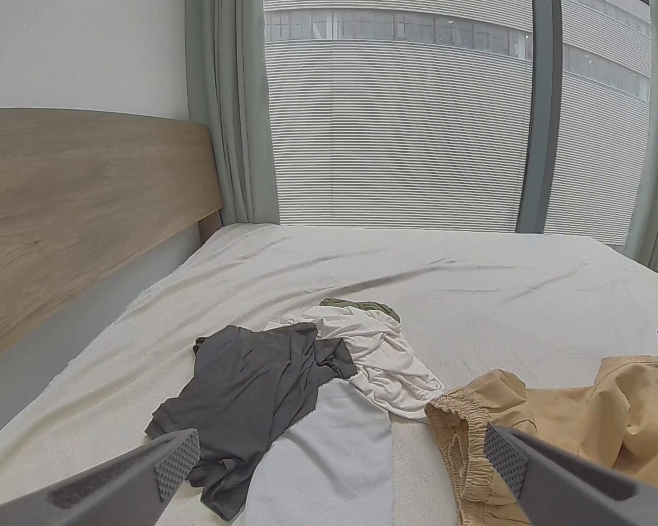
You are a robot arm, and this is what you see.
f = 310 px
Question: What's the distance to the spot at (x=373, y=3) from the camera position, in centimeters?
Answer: Approx. 121 cm.

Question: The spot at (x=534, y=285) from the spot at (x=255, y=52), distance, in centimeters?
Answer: Approx. 136 cm.

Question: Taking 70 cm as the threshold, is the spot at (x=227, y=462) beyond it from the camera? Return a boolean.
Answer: False

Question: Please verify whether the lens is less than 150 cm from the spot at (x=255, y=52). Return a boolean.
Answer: True

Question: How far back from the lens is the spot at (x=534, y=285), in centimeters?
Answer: Approx. 80 cm.

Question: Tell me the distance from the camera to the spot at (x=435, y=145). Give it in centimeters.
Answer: Approx. 144 cm.

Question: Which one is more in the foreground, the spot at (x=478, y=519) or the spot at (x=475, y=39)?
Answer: The spot at (x=478, y=519).

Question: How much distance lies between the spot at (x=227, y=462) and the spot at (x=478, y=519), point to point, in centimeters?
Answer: Approx. 29 cm.

